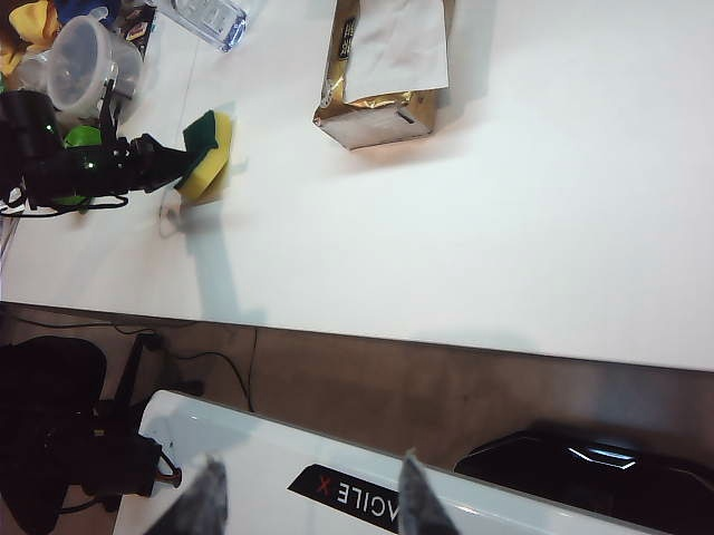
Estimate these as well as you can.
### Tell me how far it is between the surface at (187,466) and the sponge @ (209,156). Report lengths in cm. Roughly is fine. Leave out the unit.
36

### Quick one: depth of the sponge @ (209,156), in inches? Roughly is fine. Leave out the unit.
25

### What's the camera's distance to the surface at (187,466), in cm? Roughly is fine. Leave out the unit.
54

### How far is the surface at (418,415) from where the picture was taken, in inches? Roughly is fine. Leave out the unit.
51

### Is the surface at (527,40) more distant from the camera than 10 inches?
yes

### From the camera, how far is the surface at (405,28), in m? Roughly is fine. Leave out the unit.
0.40

